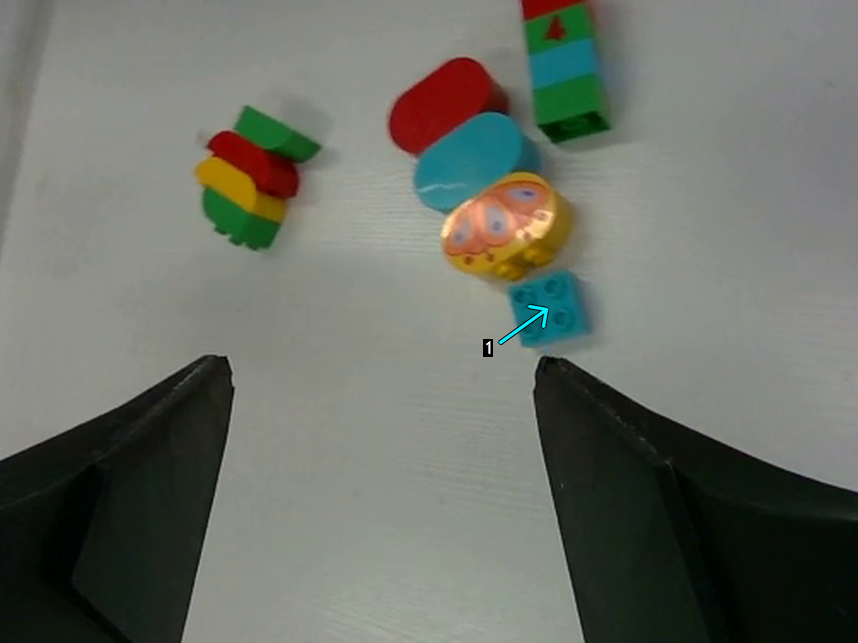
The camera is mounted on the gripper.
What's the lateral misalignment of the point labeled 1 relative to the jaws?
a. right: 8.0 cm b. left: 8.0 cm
a. right: 8.0 cm
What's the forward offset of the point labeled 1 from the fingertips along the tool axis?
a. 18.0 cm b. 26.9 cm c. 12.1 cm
c. 12.1 cm
